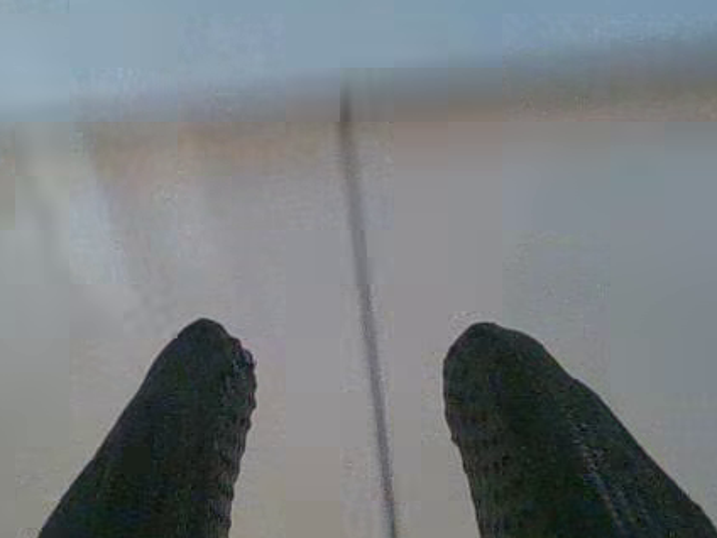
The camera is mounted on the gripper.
1. Estimate the camera's range to the point at (183, 367). Give it in inches.
3.3
2. Which one is more in the foreground, the point at (208, 327) or the point at (76, 516)?
point at (76, 516)
3. What's the camera's distance to the point at (619, 440) (inches)?
2.8
4. What's the depth to the point at (553, 411) (inches)?
3.0
